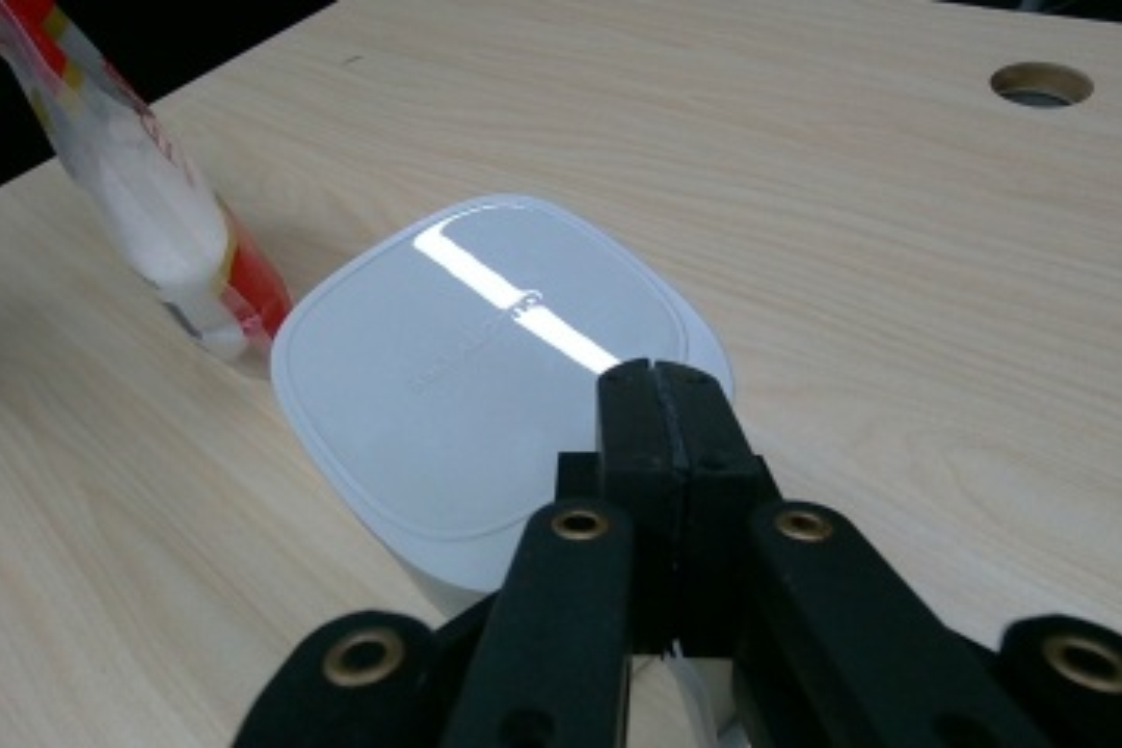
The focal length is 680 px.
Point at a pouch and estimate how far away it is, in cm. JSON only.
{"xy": [135, 172], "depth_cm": 23.0}
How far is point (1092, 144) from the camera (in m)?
0.328
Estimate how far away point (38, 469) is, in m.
0.287
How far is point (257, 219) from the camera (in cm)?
38.4
